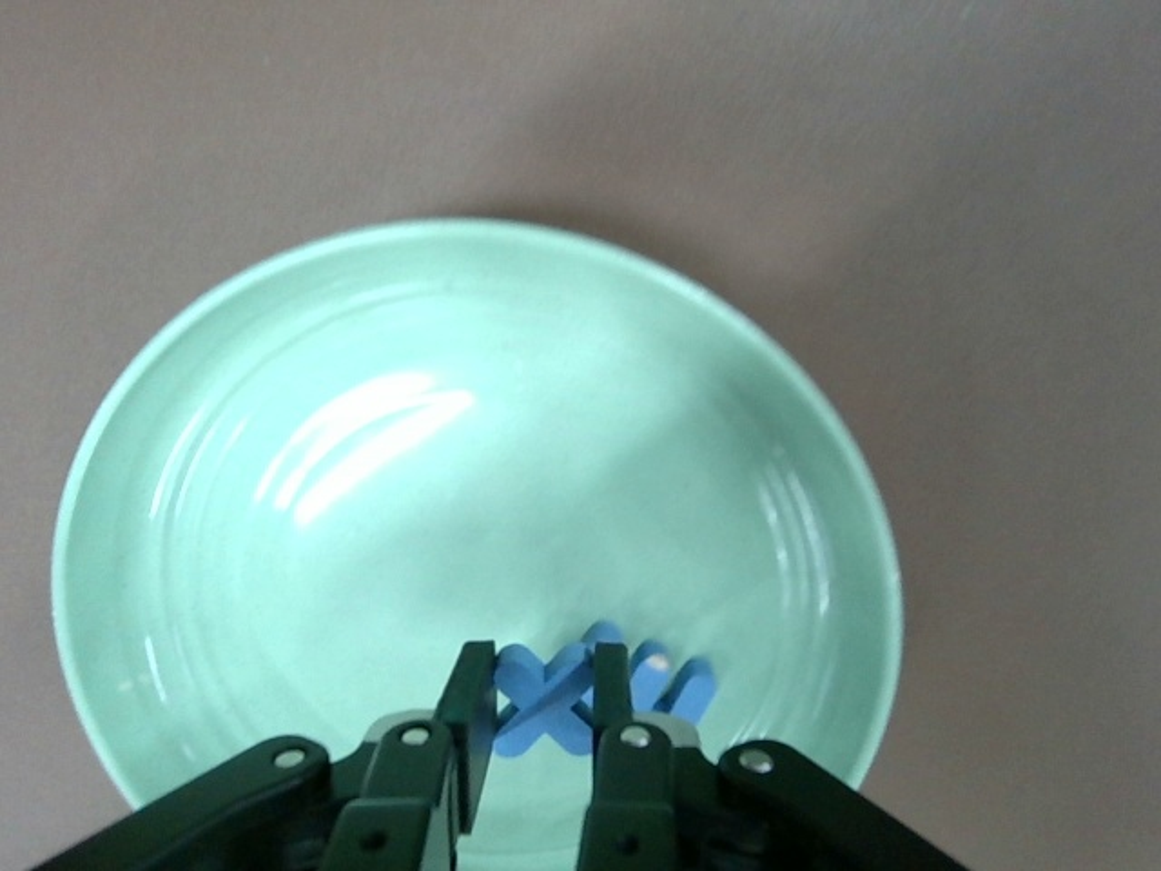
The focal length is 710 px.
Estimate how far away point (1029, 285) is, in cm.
16.5
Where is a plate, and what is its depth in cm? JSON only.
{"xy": [425, 436], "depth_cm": 17.5}
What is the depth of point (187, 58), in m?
0.159
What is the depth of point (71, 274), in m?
0.173
